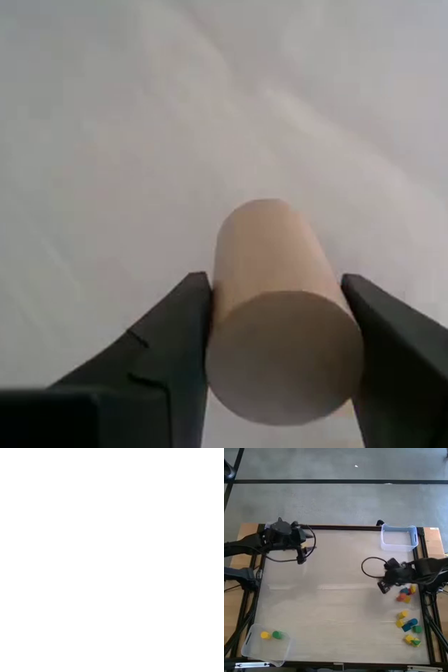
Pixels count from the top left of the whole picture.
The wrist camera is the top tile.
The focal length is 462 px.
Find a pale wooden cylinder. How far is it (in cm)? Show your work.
Pixel: (276, 310)
Edges: (212, 306), (353, 319)
Size in pixels = √((353 − 212)² + (319 − 306)²) = 142 px
Real size ≈ 2.6 cm
Depth = focal length × real size ÷ size in pixels = 462 × 2.6 ÷ 142 = 8.5 cm
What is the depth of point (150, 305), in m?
0.253
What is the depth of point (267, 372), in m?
0.085
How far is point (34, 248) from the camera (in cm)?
27.0
